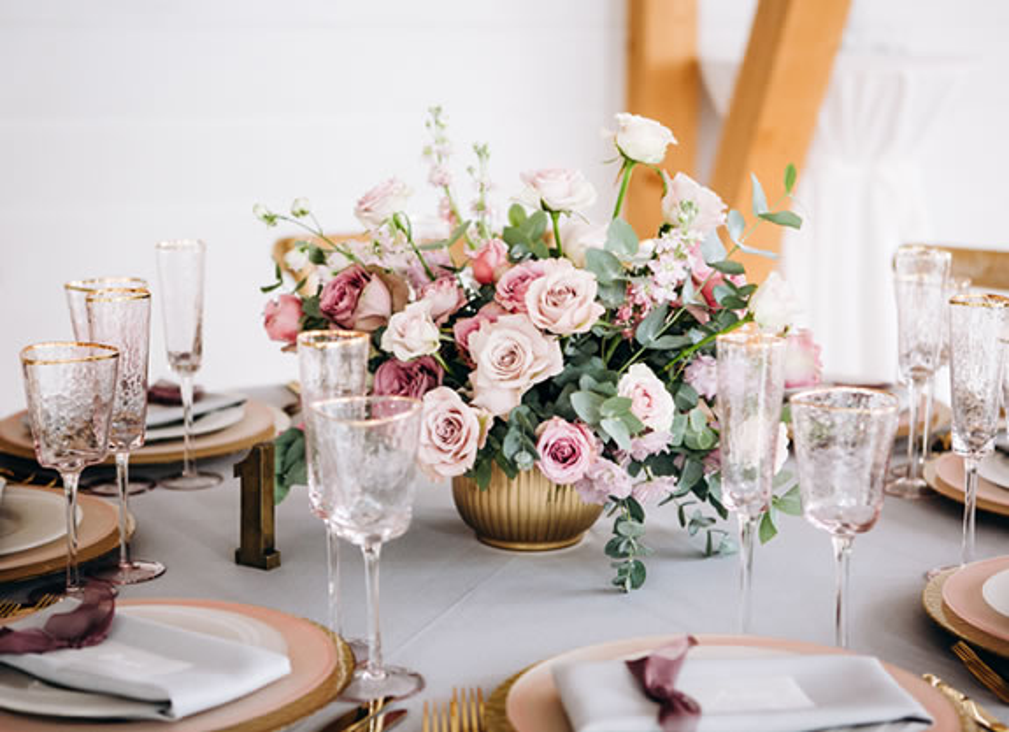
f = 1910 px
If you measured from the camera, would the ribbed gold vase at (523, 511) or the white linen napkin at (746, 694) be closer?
The white linen napkin
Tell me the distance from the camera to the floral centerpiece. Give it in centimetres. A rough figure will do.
Approx. 152cm
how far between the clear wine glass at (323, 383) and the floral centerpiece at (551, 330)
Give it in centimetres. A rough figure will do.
Approx. 21cm
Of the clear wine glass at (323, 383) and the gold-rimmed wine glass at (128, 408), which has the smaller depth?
The clear wine glass
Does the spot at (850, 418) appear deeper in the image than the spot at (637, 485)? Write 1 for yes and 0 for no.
0
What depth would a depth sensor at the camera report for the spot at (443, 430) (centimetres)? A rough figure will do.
Approx. 153cm
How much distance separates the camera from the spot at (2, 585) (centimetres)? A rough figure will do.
Approx. 155cm
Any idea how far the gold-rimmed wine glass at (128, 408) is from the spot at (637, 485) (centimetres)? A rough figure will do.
Approx. 44cm
